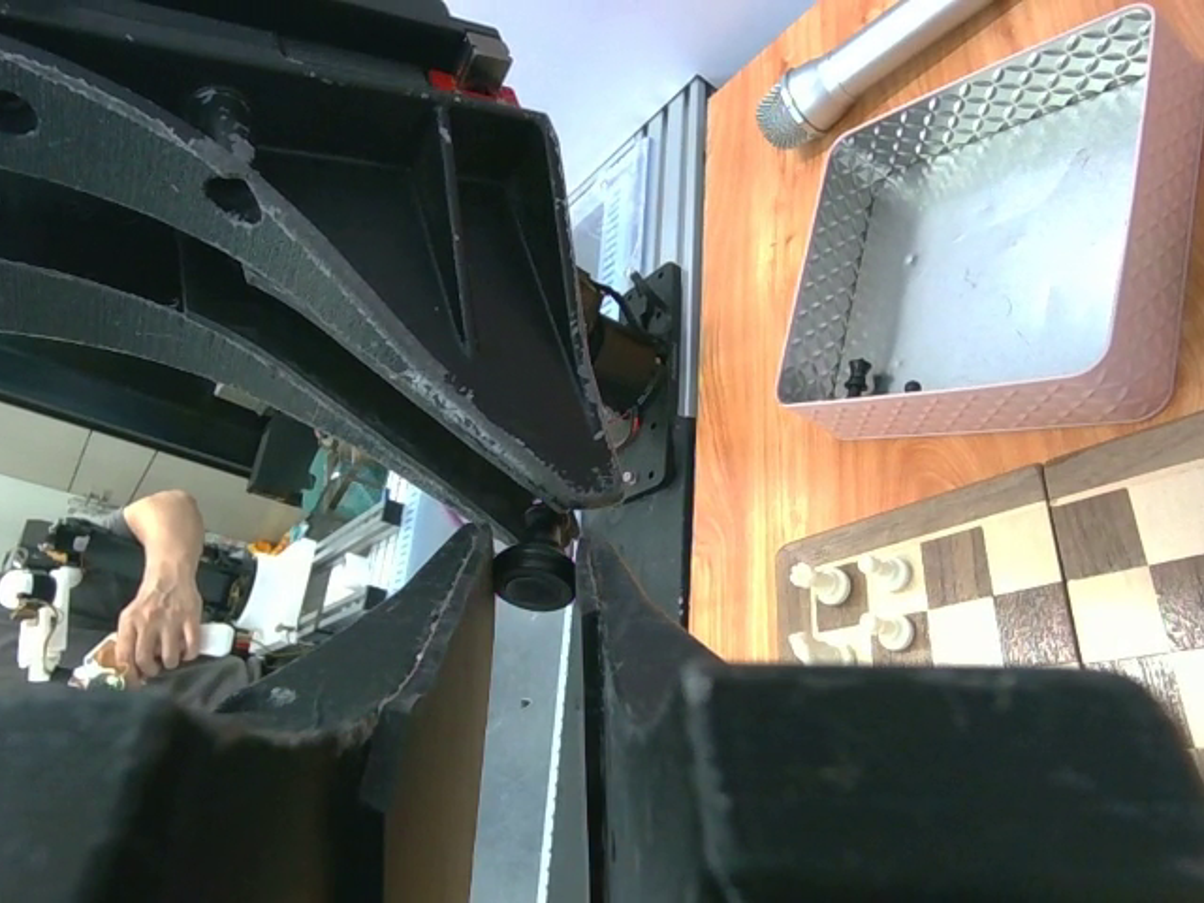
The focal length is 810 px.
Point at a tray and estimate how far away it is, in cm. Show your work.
Location: (994, 268)
Endpoints: (971, 430), (1012, 56)
Span in pixels = √((1012 − 971)² + (430 − 56)²) = 376 px
Actual span ≈ 18.5 cm
Distance = focal length × actual span ÷ span in pixels = 810 × 18.5 ÷ 376 = 39.9 cm
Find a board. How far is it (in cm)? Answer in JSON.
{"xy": [1193, 591], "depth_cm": 26.9}
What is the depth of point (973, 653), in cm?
32.4
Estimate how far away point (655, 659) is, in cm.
8.2
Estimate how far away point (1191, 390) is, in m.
0.314
